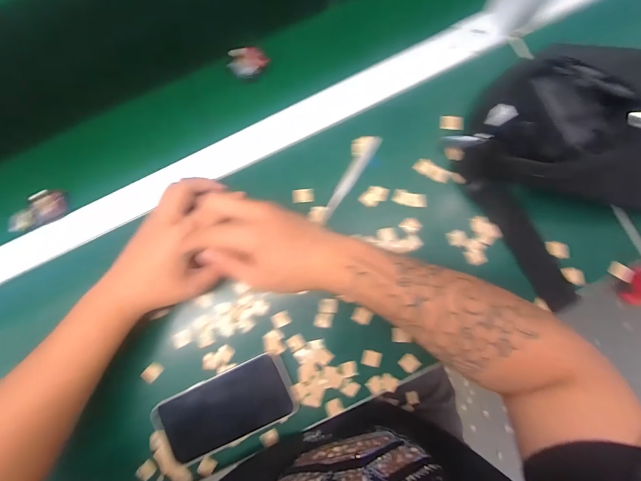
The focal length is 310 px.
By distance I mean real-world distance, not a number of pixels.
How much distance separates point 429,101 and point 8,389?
0.51m

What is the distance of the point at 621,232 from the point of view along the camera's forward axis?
349 mm

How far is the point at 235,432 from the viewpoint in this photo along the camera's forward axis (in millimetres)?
340

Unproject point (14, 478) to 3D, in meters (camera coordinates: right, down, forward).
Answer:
(-0.266, 0.206, 0.269)

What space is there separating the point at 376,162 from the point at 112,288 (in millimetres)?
338

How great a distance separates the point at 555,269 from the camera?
34.1 cm

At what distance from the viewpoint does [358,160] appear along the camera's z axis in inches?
14.10

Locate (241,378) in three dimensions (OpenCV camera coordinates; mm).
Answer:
(-87, 153, 345)

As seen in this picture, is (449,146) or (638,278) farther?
(638,278)

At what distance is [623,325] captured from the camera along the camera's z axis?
101.6cm

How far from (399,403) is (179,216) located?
0.38 metres

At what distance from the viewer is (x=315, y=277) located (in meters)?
0.27

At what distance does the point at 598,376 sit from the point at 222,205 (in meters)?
0.35

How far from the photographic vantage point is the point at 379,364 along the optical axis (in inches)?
13.47

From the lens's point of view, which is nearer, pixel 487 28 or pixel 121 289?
pixel 121 289

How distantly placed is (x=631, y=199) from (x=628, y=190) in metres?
0.01

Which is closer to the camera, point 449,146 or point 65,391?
point 65,391

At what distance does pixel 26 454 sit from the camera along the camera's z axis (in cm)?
27.2

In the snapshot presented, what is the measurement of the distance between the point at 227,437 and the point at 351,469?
141 mm

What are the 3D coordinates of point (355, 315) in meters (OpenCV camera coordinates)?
(0.039, 0.084, 0.346)

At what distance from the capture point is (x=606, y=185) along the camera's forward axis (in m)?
0.33

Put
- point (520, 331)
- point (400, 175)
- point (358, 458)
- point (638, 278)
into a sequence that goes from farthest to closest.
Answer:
point (638, 278) > point (400, 175) > point (358, 458) > point (520, 331)

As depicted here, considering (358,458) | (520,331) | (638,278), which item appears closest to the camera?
(520,331)
